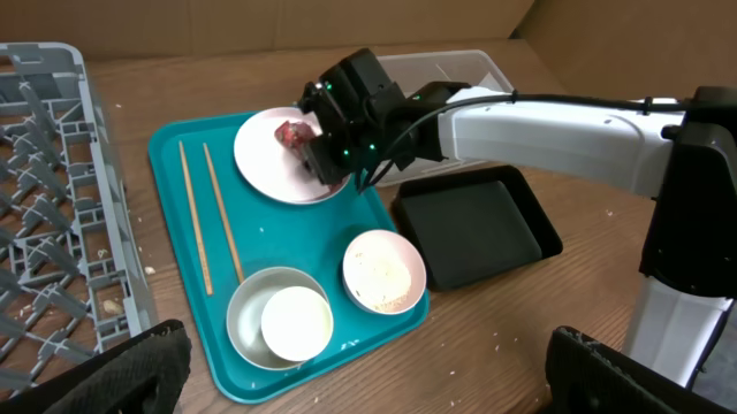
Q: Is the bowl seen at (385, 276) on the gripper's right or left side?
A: right
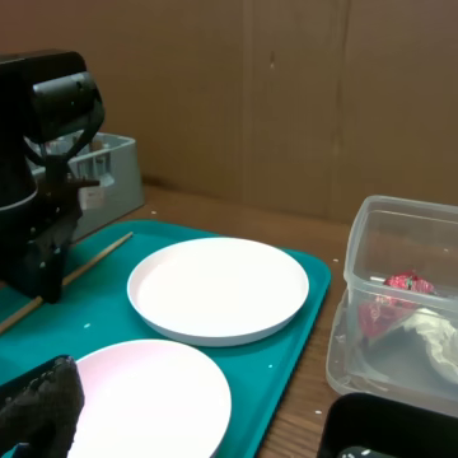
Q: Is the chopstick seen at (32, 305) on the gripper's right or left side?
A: left
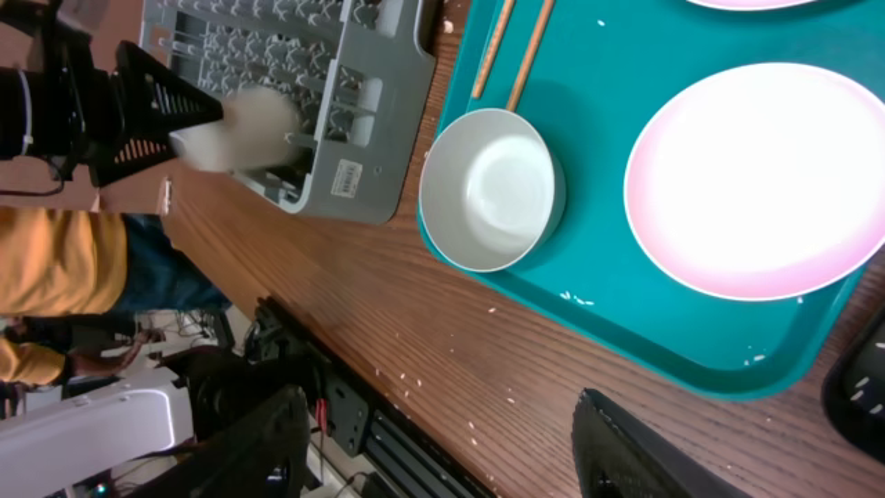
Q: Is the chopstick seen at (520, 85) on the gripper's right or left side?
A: right
